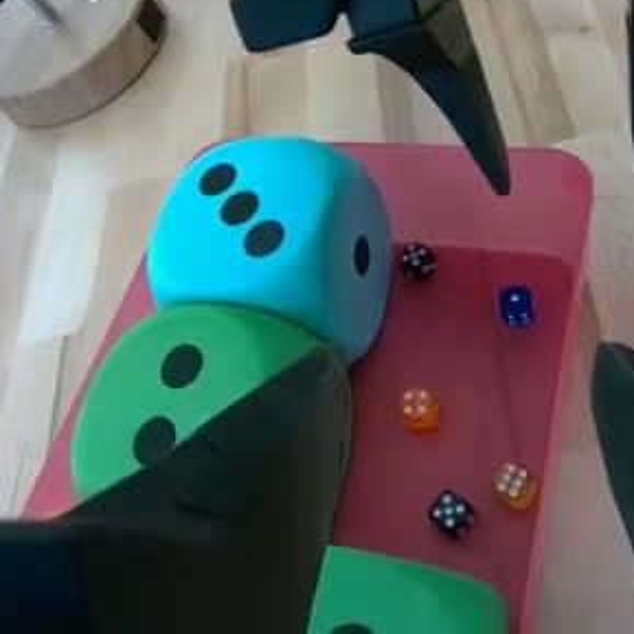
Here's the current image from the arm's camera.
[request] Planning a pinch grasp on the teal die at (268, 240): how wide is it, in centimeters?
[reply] 10.0 cm
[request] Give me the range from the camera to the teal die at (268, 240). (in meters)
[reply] 0.274 m
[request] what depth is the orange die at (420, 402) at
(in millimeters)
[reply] 299 mm
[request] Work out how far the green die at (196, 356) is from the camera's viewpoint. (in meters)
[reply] 0.254 m
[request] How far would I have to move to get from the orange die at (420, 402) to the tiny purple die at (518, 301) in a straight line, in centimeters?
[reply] 6.2 cm
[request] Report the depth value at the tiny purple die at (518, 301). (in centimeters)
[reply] 31.4 cm
